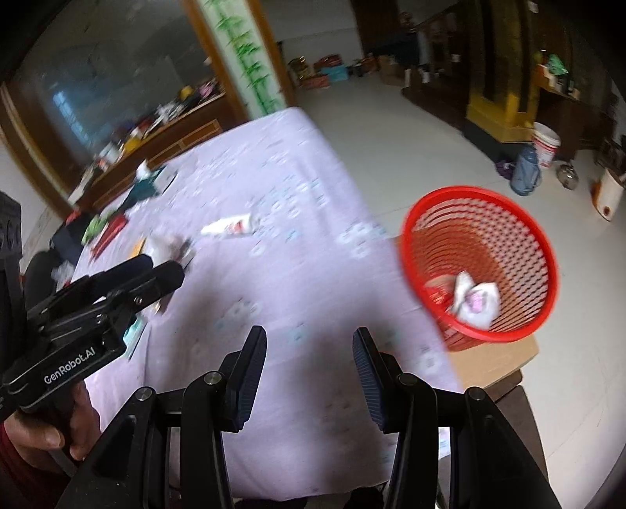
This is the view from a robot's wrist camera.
Does point (387, 326) appear deeper in the image than point (371, 446)? -> Yep
Give me the depth of point (357, 116). -> The camera is 212.6 cm from point (357, 116).
closest to cam between point (249, 89) and point (209, 251)? -> Point (209, 251) sits closer.
Point (249, 89) and point (371, 446): distance? -> About 140.5 cm.
